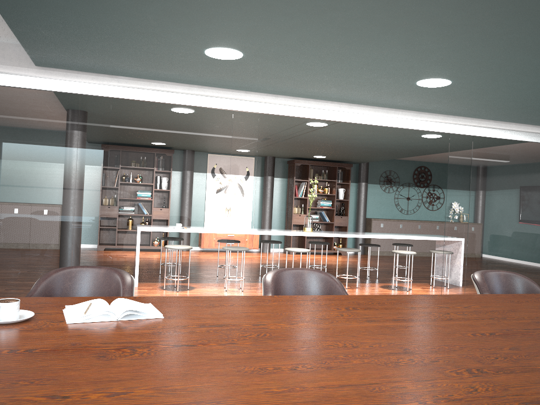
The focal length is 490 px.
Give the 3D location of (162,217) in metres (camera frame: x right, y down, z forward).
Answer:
(-0.91, 0.12, 4.14)

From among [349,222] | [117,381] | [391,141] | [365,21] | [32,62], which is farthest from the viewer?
[349,222]

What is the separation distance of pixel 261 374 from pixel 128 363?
1.00 ft

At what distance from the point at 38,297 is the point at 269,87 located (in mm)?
2771

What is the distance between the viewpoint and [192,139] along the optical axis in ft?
13.8

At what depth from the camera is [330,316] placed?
1.67m

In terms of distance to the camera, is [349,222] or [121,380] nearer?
[121,380]

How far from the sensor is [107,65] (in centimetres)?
359

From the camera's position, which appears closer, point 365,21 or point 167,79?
point 365,21

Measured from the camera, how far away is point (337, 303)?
6.26ft

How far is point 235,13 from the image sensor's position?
246 centimetres

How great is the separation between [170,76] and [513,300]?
2881 mm

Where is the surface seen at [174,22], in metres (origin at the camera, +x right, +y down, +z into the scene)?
(-0.52, -0.98, 2.63)

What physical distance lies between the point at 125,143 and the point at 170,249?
97 centimetres

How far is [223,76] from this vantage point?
375 cm

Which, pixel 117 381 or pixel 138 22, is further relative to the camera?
pixel 138 22

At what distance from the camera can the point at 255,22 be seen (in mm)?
2581

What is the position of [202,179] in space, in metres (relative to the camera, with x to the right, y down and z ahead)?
(-0.59, -0.20, 4.24)

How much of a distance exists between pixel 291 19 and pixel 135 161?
2081 mm

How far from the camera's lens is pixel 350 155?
359 inches

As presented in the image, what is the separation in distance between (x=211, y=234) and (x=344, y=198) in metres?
6.80

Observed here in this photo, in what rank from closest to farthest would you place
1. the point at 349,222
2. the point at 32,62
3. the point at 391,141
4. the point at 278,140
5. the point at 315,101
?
the point at 32,62, the point at 315,101, the point at 391,141, the point at 278,140, the point at 349,222

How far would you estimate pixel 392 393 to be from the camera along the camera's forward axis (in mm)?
1010
